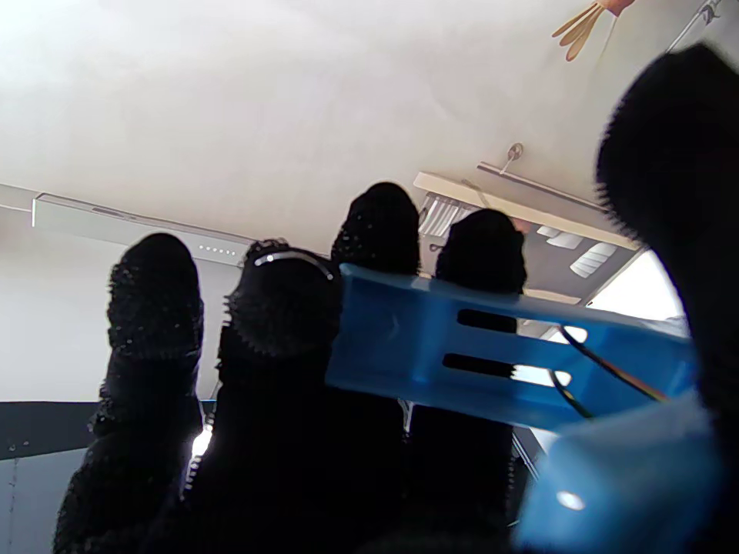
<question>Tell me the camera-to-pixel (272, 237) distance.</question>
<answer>727 mm</answer>
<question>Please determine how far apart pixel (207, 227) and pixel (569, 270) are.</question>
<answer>908 mm</answer>
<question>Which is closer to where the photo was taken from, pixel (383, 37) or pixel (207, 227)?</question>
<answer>pixel (383, 37)</answer>
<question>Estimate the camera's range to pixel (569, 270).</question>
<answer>1132 mm</answer>
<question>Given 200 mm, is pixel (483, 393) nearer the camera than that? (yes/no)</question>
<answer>yes</answer>
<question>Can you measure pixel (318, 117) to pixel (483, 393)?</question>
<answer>592 mm</answer>
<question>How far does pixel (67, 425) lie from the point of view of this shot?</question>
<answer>1980 mm</answer>
